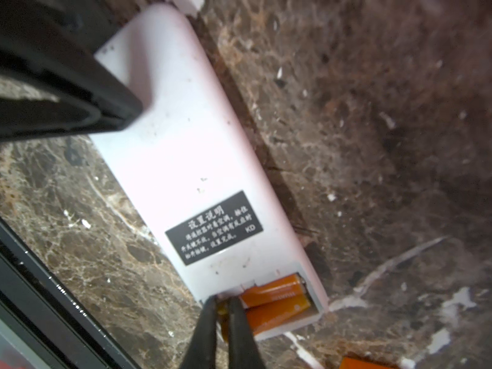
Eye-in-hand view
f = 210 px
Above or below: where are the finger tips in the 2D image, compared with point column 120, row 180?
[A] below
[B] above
A
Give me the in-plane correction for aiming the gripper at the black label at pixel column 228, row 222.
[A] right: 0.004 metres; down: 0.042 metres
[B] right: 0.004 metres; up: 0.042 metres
B
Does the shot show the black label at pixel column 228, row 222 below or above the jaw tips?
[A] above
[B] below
A
